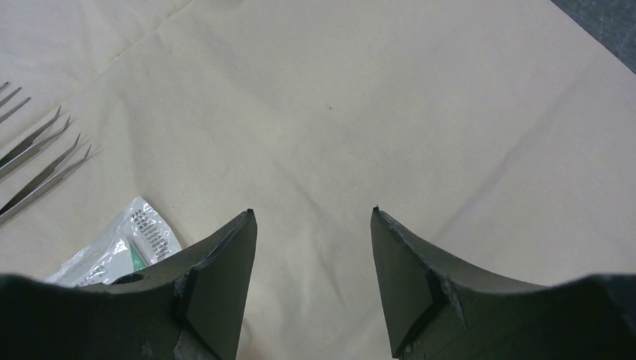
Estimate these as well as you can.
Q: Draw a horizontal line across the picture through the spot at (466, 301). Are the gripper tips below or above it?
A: Above
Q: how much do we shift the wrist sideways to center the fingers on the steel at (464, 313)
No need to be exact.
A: Right: 3 cm
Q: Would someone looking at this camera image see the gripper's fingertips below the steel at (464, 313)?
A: No
